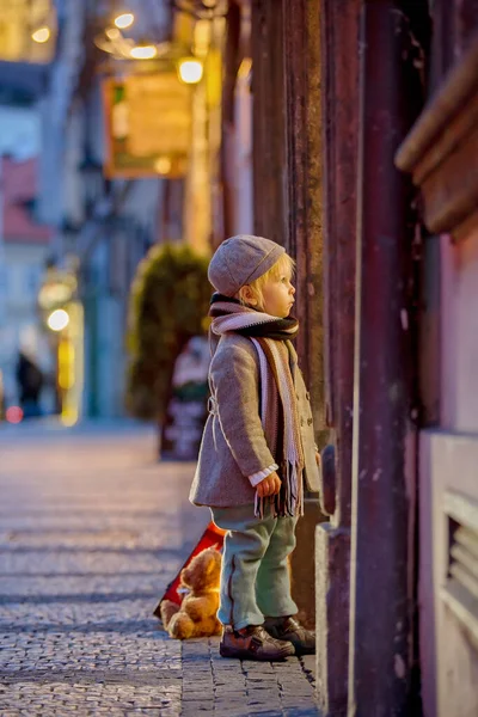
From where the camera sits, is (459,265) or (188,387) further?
(188,387)

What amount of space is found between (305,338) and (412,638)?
1.96 meters

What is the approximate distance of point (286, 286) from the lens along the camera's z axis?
5.44 m

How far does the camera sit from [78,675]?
200 inches

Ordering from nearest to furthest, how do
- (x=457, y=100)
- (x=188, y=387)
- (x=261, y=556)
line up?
(x=457, y=100)
(x=261, y=556)
(x=188, y=387)

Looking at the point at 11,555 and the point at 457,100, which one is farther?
the point at 11,555

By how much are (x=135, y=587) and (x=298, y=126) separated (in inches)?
96.5

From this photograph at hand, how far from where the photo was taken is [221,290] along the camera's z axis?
17.8 ft

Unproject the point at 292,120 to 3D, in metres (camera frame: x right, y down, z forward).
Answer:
(0.19, -0.84, 5.90)

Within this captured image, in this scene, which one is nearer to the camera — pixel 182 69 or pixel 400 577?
pixel 400 577

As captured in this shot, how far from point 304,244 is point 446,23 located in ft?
6.98

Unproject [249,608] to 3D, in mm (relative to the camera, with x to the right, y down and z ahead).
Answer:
(33, 803, 5359)

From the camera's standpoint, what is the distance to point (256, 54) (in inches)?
325

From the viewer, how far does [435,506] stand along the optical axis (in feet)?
12.4

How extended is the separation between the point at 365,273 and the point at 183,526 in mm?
6374

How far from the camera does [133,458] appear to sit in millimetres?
18672

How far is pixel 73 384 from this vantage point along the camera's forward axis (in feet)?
159

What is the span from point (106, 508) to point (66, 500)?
966 millimetres

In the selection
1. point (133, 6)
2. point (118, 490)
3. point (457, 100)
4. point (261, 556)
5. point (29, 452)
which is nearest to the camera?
point (457, 100)

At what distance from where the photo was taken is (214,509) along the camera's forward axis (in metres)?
5.36

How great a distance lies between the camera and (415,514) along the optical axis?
3998mm

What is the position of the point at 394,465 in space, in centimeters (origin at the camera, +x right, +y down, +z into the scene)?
(37, 26, 399)

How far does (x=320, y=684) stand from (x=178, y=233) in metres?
25.0
